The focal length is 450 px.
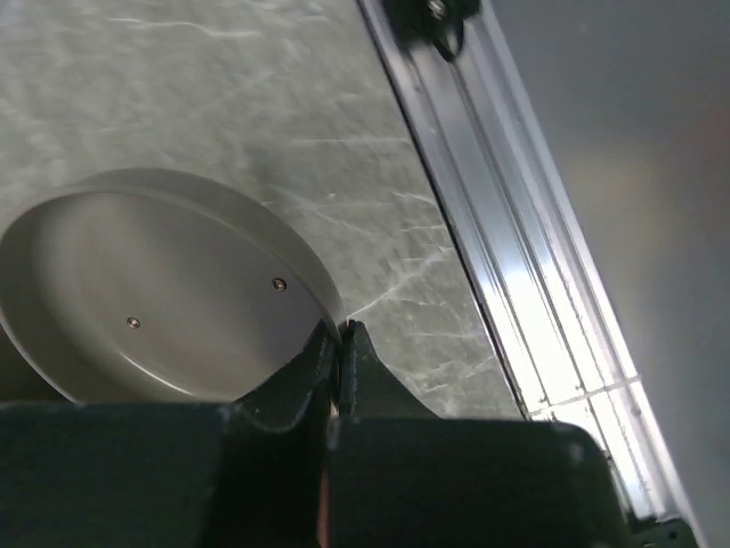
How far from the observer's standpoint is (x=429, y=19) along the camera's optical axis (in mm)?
340

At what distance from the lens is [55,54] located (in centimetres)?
37.7

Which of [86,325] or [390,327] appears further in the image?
[390,327]

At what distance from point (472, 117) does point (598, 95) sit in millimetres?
96

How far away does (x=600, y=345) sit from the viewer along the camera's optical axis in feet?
1.126

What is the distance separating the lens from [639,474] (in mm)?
343

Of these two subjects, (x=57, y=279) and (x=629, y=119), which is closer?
(x=57, y=279)

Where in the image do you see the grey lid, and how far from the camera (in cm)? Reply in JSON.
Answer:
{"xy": [148, 284], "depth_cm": 15.7}

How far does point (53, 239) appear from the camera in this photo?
14.1 centimetres

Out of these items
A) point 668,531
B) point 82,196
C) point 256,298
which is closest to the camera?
point 82,196

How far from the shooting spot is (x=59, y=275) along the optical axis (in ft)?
0.493

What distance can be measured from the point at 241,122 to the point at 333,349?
302mm

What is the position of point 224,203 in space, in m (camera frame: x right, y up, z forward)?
(-0.037, 0.020, 0.120)

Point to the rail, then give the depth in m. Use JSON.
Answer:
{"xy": [503, 228], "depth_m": 0.348}

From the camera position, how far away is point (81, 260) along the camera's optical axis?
149 millimetres

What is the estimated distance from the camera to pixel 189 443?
33 millimetres

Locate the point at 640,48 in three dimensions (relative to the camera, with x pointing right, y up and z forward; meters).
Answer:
(0.211, 0.173, 0.335)

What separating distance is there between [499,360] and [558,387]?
50 millimetres

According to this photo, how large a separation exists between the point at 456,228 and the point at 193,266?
242mm
